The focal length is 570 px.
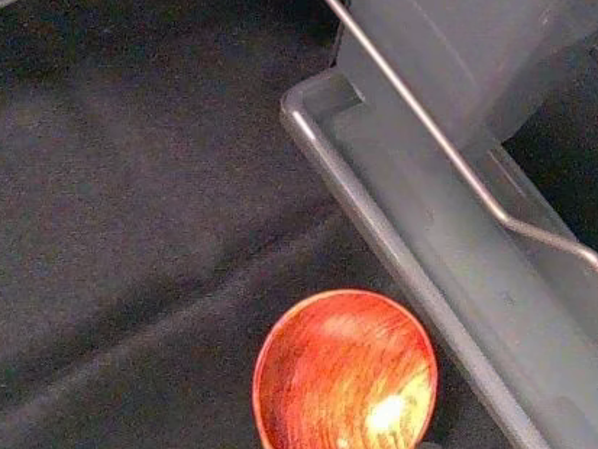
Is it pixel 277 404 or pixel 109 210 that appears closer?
pixel 277 404

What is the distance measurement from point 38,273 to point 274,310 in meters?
0.09

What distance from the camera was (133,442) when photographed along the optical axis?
0.643 ft

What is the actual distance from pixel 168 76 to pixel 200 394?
0.14 metres

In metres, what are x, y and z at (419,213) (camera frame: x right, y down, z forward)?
(0.047, -0.004, 0.231)

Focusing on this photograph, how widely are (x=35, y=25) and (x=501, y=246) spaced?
0.741 ft

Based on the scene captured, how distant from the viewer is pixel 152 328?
8.37 inches

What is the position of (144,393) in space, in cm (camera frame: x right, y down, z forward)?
(-5.7, 6.2, 20.3)

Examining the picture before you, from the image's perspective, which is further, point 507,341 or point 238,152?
point 238,152

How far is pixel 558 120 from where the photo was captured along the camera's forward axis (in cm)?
27.1

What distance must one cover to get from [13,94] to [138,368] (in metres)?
0.13

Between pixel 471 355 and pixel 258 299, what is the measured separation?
81mm

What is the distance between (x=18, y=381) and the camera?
7.82 inches

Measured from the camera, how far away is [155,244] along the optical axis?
226 mm

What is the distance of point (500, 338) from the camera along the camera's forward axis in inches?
8.57

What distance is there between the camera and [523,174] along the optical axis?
239mm

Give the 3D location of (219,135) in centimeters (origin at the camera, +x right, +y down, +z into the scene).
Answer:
(-3.5, -3.9, 24.9)

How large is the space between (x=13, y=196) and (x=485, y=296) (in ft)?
0.63

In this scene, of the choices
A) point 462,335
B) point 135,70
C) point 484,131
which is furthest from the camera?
point 135,70

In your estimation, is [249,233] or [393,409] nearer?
[393,409]

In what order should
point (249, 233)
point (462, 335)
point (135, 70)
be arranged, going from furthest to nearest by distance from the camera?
point (135, 70)
point (249, 233)
point (462, 335)

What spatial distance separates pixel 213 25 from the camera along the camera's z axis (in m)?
0.27

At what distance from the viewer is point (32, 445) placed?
191 millimetres
